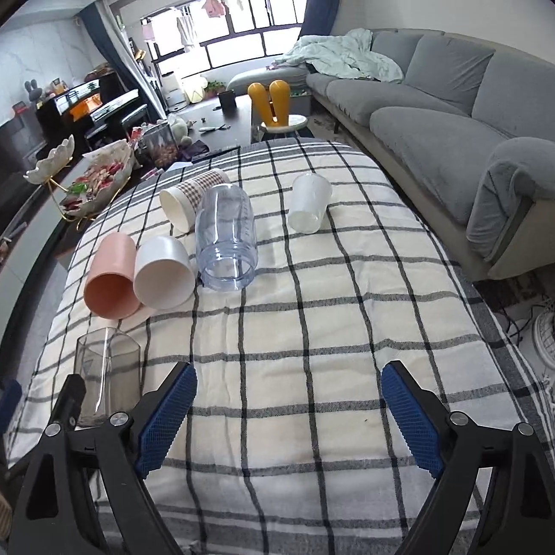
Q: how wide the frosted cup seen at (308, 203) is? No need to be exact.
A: 46 mm
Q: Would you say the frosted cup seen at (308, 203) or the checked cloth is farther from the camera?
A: The frosted cup
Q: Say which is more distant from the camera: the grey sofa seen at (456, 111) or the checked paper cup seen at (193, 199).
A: The grey sofa
